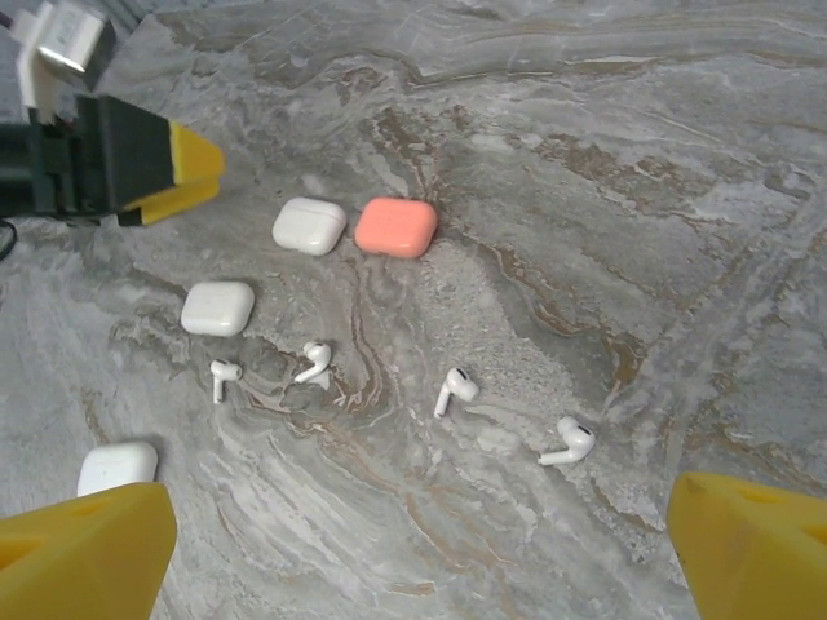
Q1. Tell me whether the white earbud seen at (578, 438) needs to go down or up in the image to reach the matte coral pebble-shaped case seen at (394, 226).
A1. Up.

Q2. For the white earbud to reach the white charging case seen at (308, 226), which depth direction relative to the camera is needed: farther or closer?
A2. Farther.

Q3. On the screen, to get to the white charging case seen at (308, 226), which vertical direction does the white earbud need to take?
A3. Up.

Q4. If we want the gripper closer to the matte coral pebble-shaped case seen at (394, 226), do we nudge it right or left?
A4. Left.

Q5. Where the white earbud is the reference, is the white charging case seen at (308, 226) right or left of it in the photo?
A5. Left.

